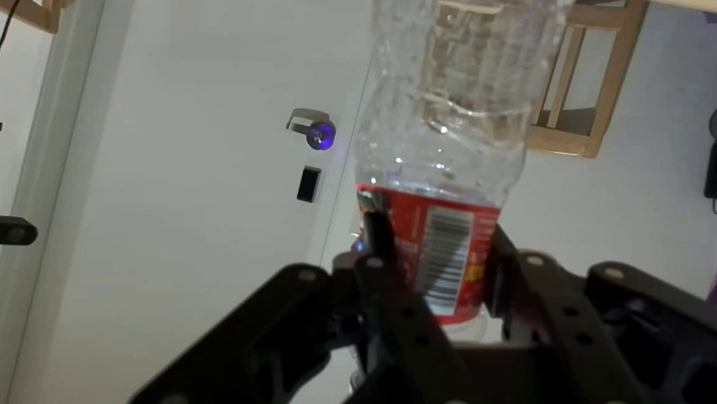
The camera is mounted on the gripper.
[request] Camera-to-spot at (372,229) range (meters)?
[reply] Roughly 0.150 m
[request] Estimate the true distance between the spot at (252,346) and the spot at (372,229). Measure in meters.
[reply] Roughly 0.067 m
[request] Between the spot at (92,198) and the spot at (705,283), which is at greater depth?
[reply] The spot at (92,198)
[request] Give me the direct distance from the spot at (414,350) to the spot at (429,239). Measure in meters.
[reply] Roughly 0.059 m
